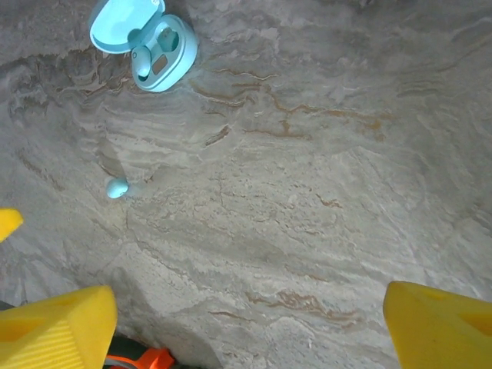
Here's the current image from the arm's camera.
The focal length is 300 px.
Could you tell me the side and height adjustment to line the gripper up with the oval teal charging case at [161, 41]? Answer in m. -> 0.061 m left; 0.073 m up
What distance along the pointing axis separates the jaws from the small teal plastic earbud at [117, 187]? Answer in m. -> approximately 0.167 m
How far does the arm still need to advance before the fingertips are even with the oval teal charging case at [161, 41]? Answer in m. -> approximately 0.167 m
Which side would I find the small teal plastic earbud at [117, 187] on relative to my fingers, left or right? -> left
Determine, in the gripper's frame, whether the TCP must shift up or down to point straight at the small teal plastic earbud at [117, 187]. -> down
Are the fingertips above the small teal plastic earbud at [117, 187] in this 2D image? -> no
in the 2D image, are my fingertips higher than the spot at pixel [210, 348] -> yes
